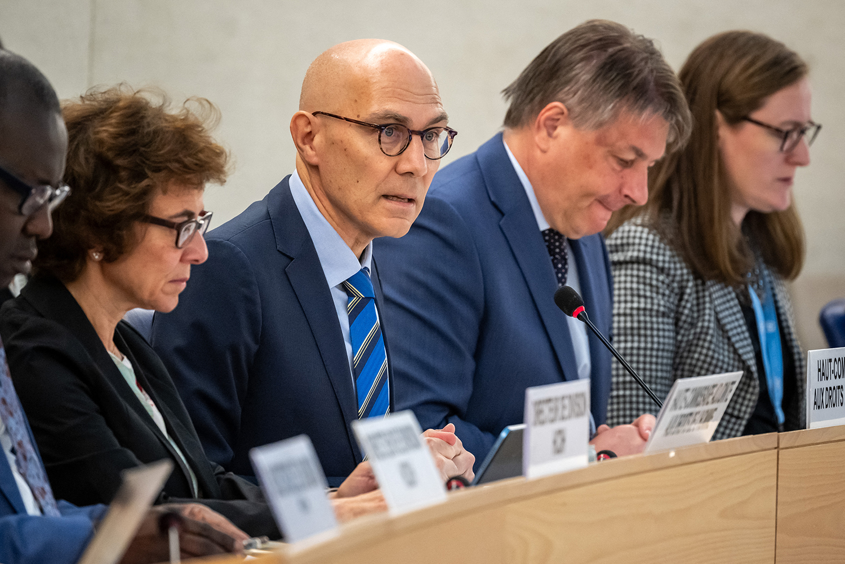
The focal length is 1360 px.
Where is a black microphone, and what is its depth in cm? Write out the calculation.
Location: (579, 313)
Endpoints: (557, 288), (662, 406)
Size in the image = √((662 − 557)² + (406 − 288)²) = 158 px
True size ≈ 18.3 cm
Distance = focal length × true size / size in the image = 1360 × 18.3 / 158 = 157.5 cm
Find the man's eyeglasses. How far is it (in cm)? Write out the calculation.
Location: (402, 137)
Endpoints: (312, 113), (451, 147)
Size in the image = √((451 − 312)² + (147 − 113)²) = 143 px
True size ≈ 16.3 cm
Distance = focal length × true size / size in the image = 1360 × 16.3 / 143 = 155.0 cm
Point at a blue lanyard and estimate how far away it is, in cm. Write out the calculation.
Location: (770, 344)
Endpoints: (761, 273), (780, 423)
Size in the image = √((780 − 761)² + (423 − 273)²) = 151 px
True size ≈ 23.3 cm
Distance = focal length × true size / size in the image = 1360 × 23.3 / 151 = 209.9 cm
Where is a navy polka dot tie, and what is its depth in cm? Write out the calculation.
Location: (557, 253)
Endpoints: (551, 228), (564, 284)
Size in the image = √((564 − 551)² + (284 − 228)²) = 57 px
True size ≈ 7.8 cm
Distance = focal length × true size / size in the image = 1360 × 7.8 / 57 = 186.1 cm
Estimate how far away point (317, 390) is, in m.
1.478
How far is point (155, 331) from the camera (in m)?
1.468
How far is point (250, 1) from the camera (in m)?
2.527
